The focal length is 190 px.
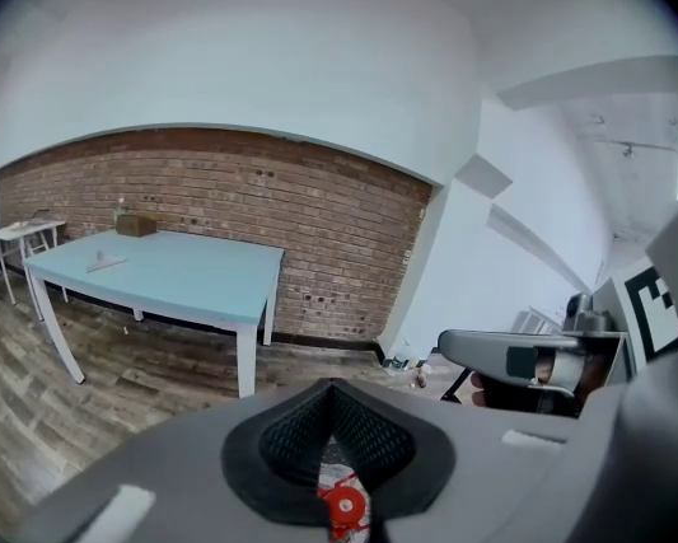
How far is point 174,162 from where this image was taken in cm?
86.4

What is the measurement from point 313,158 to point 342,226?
0.458 meters

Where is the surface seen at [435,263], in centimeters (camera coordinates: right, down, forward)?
(63.9, -5.5, 120.0)

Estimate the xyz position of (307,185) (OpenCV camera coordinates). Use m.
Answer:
(-0.186, -0.524, 1.094)

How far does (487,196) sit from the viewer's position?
1.129 meters

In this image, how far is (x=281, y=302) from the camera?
4.249 ft

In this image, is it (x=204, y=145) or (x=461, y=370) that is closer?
(x=204, y=145)

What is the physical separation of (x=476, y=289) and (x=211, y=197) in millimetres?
2199

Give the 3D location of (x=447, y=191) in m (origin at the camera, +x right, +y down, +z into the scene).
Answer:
(0.684, -0.511, 1.091)

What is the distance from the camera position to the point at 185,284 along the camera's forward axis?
19.96 inches

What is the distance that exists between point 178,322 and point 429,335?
195.7 centimetres

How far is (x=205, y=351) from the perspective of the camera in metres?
1.055

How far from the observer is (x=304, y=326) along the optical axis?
1.392m

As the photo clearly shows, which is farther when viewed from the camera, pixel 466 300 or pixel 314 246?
pixel 466 300

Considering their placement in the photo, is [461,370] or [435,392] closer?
[435,392]

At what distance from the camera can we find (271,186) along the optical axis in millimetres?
1055

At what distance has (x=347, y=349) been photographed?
152.1cm

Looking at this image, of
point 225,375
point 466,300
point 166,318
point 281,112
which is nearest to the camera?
point 281,112

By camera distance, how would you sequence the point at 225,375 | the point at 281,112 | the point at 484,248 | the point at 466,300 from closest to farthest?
the point at 281,112
the point at 225,375
the point at 484,248
the point at 466,300

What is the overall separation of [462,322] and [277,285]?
1.727 metres

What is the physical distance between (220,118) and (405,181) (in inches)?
45.89

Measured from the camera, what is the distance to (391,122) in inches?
37.23

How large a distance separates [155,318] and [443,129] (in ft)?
8.052
